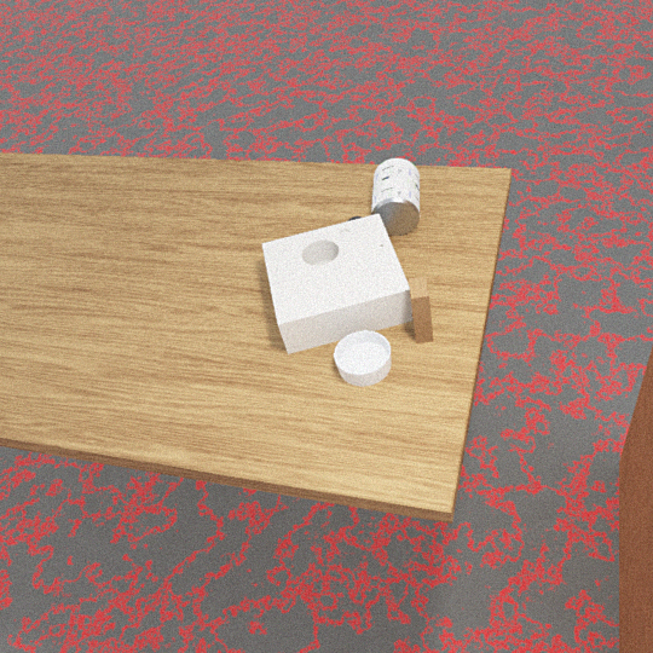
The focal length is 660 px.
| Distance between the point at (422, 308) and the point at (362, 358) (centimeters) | 10.6 |
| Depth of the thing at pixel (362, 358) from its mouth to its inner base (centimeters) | 2.0 |
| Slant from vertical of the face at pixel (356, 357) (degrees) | 90 |
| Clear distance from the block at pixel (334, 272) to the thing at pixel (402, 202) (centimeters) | 1.3 |
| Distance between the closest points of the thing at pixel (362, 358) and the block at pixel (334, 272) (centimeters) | 1.8 |
